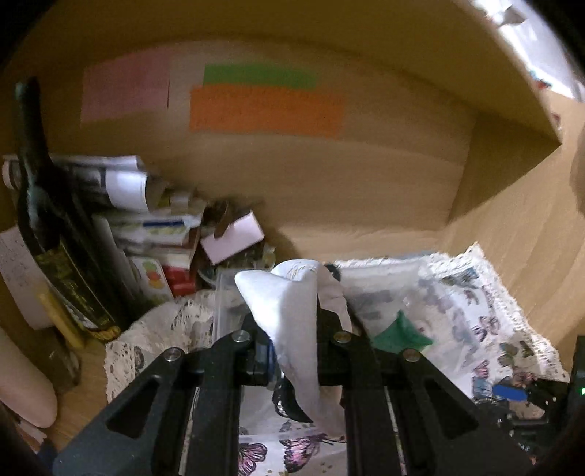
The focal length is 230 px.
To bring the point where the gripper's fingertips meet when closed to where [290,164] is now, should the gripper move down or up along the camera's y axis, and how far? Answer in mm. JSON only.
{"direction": "up", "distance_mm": 135}

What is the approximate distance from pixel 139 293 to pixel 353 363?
0.818 ft

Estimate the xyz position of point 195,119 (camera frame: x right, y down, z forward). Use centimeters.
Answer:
(-12.2, -14.8, 23.7)

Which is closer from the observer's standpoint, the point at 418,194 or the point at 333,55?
the point at 333,55

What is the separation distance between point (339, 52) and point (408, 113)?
15.0 cm

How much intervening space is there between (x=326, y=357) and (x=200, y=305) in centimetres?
17.7

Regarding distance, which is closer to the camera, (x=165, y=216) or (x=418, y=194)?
(x=165, y=216)

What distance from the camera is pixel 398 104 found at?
10.93 inches

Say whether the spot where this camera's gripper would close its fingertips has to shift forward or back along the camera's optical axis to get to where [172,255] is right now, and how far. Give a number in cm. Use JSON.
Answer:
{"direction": "forward", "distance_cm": 8.1}

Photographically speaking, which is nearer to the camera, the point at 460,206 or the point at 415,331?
the point at 415,331

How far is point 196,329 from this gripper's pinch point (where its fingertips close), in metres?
0.15

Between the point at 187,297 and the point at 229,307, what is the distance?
55 mm

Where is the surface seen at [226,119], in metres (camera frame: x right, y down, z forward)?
(-0.083, -0.148, 0.249)

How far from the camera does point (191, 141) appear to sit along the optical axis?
9.91 inches

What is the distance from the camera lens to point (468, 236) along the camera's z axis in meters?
0.38

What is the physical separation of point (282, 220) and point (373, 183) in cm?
16.4

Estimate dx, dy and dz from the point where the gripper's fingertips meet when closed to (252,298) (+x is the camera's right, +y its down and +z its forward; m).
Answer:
(-0.017, -0.008, -0.036)

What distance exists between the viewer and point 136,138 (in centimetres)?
22.5

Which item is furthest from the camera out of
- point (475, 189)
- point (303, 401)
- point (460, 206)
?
point (460, 206)

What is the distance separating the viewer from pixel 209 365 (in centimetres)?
6.2

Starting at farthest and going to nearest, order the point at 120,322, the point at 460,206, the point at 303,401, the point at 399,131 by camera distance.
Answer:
the point at 460,206 → the point at 399,131 → the point at 120,322 → the point at 303,401

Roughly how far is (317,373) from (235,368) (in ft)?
0.09

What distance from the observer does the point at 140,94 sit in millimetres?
195

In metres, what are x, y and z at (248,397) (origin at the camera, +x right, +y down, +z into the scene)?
(-0.043, 0.156, 0.174)

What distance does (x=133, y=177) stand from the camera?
148 millimetres

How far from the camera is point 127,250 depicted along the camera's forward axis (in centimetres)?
17.6

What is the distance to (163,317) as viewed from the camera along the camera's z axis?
0.600ft
